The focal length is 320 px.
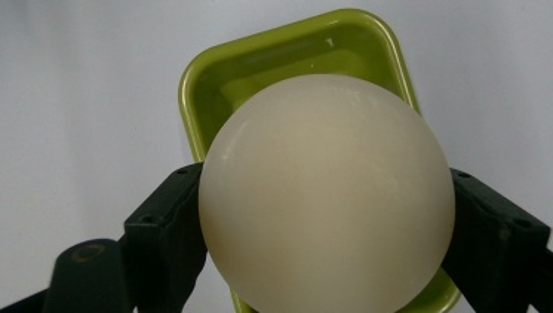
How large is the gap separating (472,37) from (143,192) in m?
0.189

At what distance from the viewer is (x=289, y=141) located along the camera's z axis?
2.72 inches

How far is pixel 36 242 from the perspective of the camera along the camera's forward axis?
172 mm

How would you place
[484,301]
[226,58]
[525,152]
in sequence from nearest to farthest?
[484,301], [226,58], [525,152]

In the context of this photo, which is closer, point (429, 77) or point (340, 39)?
point (340, 39)

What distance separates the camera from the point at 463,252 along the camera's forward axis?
3.02 inches

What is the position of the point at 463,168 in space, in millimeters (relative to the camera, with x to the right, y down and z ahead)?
(95, 6, 160)

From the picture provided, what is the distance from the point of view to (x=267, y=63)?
0.143 meters

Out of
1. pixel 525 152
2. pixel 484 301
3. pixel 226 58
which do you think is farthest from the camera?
pixel 525 152

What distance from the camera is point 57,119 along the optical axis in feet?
0.575

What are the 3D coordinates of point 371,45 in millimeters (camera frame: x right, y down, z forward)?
(40, -47, 134)

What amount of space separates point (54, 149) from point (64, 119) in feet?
0.055

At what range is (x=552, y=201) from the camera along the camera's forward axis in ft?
0.512

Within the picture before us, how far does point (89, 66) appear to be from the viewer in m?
0.176

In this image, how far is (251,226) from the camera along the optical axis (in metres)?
0.072

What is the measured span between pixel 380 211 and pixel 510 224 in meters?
0.026

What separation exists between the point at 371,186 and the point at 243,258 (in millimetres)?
33

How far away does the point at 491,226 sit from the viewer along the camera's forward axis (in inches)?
2.64

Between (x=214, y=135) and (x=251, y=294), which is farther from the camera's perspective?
(x=214, y=135)

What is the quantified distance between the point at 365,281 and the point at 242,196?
33mm

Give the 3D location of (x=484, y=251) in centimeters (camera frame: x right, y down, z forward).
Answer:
(4.6, 2.1, 6.9)

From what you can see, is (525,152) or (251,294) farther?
(525,152)

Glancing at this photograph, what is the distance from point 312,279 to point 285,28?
100mm
